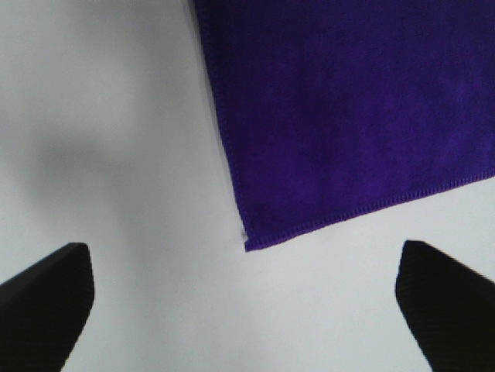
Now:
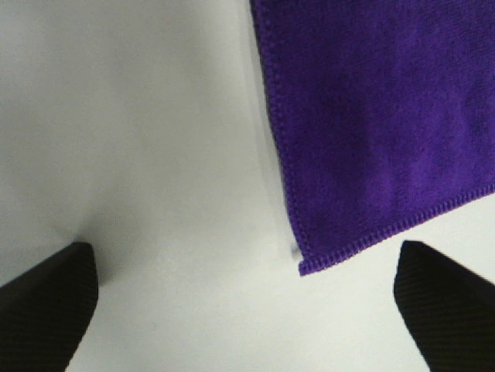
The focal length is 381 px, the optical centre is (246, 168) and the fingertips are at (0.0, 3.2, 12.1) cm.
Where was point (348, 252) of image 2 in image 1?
[283, 236]
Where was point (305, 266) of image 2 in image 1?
[249, 245]
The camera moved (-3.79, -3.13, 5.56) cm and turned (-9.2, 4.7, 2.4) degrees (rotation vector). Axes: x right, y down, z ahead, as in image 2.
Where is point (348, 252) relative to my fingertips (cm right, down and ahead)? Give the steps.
In image 1: (283, 236)
Lens distortion: small
Without the rotation = (283, 236) rotated by (9.2, -4.7, -2.4) degrees = (253, 173)
Shift in x = 253 − 348 = -95 px
Pixels from centre = 253 − 246 = 7 px
Depth = (focal length × move right − pixels from centre × move ahead) / shift = (381 × (-3.79) − 7 × 5.56) / (-95) = (-1443.99 − 38.92) / (-95) = -1482.91 / (-95) = 15.6 cm
Right of the camera = (x − centre x) × depth / focal length = (348 − 246) × 15.6 / 381 = 4.2 cm
Down from the camera = (y − centre y) × depth / focal length = (252 − 168) × 15.6 / 381 = 3.4 cm
From the fingertips = (right, down, depth) − fingertips = (4.2, 3.4, 15.6) − (0.0, 3.2, 12.1) = (4.2, 0.2, 3.5) cm
Between the fingers? no
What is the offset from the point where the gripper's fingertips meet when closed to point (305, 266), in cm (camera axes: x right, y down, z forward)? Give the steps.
In image 1: (249, 245)
Lens distortion: small
Without the rotation = (249, 245) rotated by (9.2, -4.7, -2.4) degrees = (220, 183)
Shift in x = 220 − 305 = -85 px
Pixels from centre = 220 − 246 = -26 px
Depth = (focal length × move right − pixels from centre × move ahead) / shift = (381 × (-3.79) − (-26) × 5.56) / (-85) = (-1443.99 − (-144.56)) / (-85) = -1299.43 / (-85) = 15.3 cm
Right of the camera = (x − centre x) × depth / focal length = (305 − 246) × 15.3 / 381 = 2.4 cm
Down from the camera = (y − centre y) × depth / focal length = (266 − 168) × 15.3 / 381 = 3.9 cm
From the fingertips = (right, down, depth) − fingertips = (2.4, 3.9, 15.3) − (0.0, 3.2, 12.1) = (2.4, 0.7, 3.2) cm
Between the fingers? no
